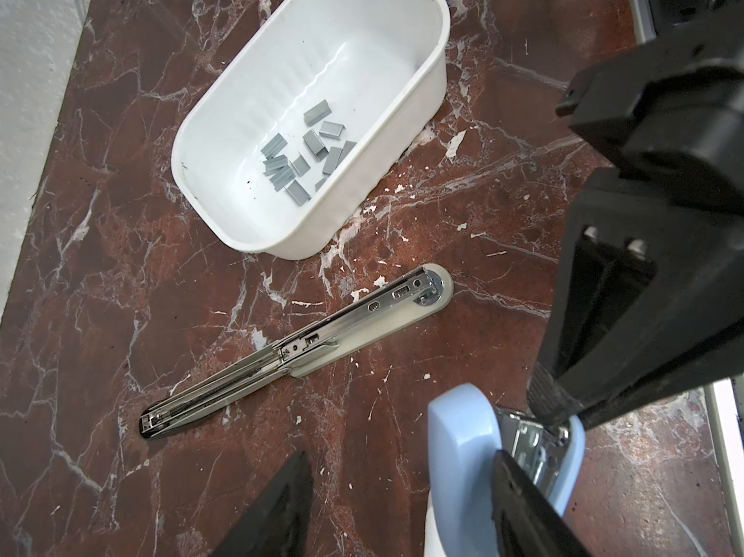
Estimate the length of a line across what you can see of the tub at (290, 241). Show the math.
Physical size ≈ 16.7 cm
Opposite edges: (244, 46), (390, 167)
Apparent size = sqrt((390 - 244)^2 + (167 - 46)^2) = 190 px
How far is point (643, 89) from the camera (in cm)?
7.8
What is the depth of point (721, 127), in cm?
6.2
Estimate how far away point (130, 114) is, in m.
0.418
